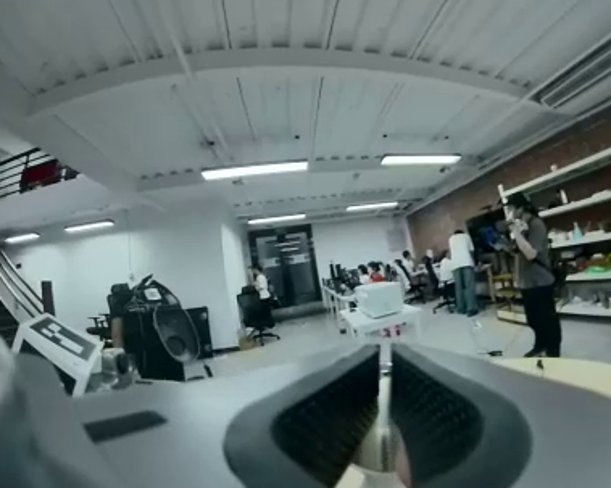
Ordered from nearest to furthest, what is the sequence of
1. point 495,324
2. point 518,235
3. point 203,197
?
point 518,235 → point 495,324 → point 203,197

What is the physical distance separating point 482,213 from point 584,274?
2079 millimetres

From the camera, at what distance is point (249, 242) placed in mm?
5594

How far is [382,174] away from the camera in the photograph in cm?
419.2

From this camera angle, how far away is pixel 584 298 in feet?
5.287

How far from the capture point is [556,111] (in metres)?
1.602

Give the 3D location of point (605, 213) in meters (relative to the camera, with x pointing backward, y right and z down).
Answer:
(-1.369, 3.269, -0.278)

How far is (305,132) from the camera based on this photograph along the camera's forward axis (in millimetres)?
2751

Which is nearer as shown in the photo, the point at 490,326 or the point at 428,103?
the point at 428,103

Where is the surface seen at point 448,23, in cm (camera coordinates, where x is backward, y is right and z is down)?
(-114.6, 92.3, -163.3)

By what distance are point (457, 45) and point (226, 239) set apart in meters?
4.654

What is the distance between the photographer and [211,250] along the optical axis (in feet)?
15.000

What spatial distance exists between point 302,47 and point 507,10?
1586 mm

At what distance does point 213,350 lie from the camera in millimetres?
4326

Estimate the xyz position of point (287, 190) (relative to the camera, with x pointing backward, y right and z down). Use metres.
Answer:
(-4.678, -0.358, -1.002)

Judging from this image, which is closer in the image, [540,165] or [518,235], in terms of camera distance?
[518,235]

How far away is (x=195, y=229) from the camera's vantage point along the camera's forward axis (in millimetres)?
4604

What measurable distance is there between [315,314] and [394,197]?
10.732 ft

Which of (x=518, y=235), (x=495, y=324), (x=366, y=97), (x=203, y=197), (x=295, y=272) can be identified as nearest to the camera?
(x=518, y=235)

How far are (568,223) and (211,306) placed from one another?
5.712m

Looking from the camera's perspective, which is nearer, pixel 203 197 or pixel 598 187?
pixel 598 187

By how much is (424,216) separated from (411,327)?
3198 millimetres

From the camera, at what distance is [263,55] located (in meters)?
1.523
